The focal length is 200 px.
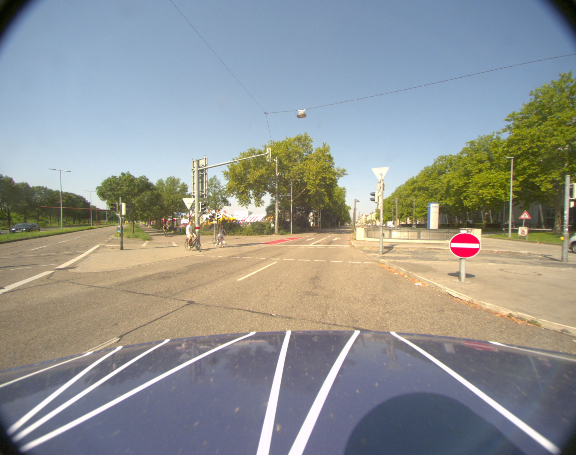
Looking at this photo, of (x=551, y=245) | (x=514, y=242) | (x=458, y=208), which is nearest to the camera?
(x=551, y=245)

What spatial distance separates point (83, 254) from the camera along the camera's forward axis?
41.1ft

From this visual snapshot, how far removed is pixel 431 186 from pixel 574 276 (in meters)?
48.9

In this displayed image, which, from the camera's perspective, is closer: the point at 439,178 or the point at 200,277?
the point at 200,277

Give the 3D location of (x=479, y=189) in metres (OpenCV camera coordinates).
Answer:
(24.28, -5.07, 25.78)

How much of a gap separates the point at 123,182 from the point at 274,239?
67.2 feet

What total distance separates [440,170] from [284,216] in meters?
40.9

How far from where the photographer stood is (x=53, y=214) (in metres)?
63.0

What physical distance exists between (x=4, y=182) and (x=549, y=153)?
285ft

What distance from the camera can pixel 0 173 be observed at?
136 ft

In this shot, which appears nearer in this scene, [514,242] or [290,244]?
[290,244]

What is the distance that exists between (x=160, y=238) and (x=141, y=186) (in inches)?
292

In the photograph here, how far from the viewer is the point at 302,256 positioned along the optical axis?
11.1 meters

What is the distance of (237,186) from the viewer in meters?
30.2

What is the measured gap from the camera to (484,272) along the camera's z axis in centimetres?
621

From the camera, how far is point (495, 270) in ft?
21.6

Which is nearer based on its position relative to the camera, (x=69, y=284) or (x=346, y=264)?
(x=69, y=284)

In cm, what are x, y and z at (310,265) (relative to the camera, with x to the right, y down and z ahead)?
(92, 153, 864)

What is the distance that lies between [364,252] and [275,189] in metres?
27.5

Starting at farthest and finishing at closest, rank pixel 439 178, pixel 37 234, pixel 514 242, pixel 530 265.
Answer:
pixel 439 178
pixel 37 234
pixel 514 242
pixel 530 265

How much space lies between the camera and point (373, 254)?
11125 millimetres

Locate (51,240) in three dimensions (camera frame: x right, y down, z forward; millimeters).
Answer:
(-24550, 1097, 20870)

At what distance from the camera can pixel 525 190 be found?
29039 millimetres
